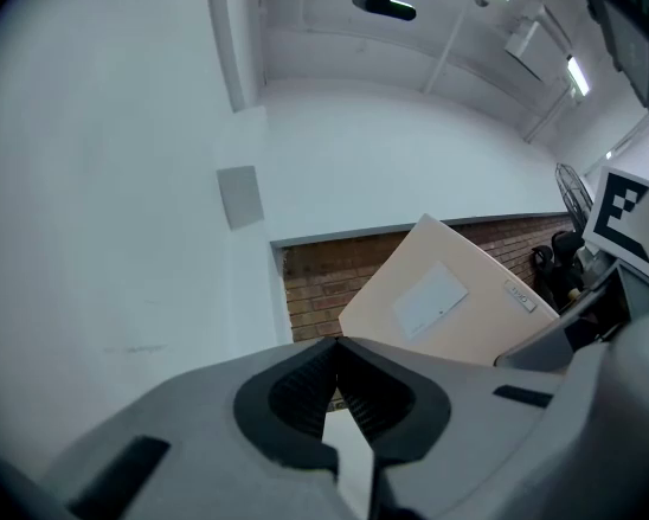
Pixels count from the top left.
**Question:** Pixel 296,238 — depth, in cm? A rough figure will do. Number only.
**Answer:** 75

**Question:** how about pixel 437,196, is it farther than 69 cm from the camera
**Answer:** Yes

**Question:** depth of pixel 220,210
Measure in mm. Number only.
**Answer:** 603

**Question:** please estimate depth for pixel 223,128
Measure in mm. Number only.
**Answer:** 612

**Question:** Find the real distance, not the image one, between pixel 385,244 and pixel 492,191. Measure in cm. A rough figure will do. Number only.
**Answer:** 104

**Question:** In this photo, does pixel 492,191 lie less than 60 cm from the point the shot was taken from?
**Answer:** No

